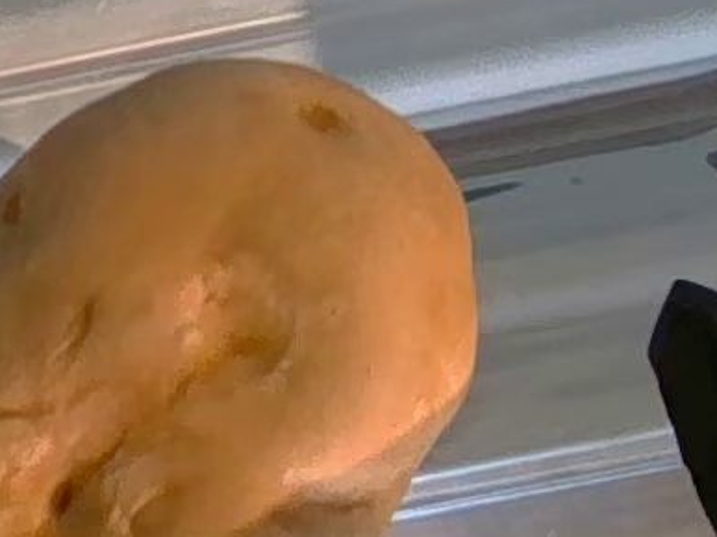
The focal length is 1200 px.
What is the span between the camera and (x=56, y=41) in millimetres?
194

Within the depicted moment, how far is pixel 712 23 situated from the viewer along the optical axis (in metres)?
0.215

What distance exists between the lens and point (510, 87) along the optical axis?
0.209m

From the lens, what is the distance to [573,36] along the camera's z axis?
0.692 ft

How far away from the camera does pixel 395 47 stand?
8.08 inches

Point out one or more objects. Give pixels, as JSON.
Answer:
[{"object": "potato", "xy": [154, 424]}]

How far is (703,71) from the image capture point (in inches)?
8.47

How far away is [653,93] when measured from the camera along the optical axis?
21.4 centimetres

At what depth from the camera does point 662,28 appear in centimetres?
21.4
